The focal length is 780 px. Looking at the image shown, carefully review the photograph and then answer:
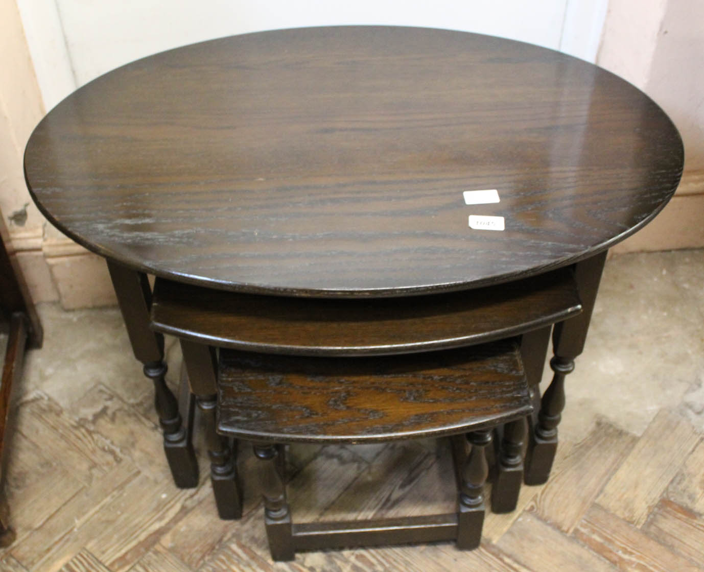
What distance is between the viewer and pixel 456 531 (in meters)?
1.28

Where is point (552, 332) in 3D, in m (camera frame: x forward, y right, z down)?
(1.28, 0.33, 0.08)

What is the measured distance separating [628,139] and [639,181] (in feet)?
0.37

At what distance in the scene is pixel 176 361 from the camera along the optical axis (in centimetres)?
165

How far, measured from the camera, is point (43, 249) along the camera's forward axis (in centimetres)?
168

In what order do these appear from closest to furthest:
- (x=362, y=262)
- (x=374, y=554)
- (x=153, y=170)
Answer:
(x=362, y=262), (x=153, y=170), (x=374, y=554)

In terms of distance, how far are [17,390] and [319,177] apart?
908 millimetres

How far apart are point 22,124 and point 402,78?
2.57 feet

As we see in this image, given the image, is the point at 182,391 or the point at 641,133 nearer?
the point at 641,133

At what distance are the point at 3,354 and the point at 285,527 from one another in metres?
0.79

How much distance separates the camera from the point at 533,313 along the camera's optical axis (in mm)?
967

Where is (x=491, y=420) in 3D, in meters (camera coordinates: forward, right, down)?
(1.00, 0.18, 0.17)

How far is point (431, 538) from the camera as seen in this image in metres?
1.29

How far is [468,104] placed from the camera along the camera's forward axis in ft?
3.87

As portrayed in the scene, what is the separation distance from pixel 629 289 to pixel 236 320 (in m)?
1.14

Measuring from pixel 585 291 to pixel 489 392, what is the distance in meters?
0.21

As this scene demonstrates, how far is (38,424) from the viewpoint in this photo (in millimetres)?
1543

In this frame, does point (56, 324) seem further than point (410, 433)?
Yes

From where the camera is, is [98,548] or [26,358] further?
[26,358]

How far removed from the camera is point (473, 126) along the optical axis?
44.4 inches

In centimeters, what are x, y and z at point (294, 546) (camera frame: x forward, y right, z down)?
(128, -9, 43)

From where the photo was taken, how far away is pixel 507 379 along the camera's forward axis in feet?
3.40

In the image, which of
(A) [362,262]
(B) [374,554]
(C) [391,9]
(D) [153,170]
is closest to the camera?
(A) [362,262]
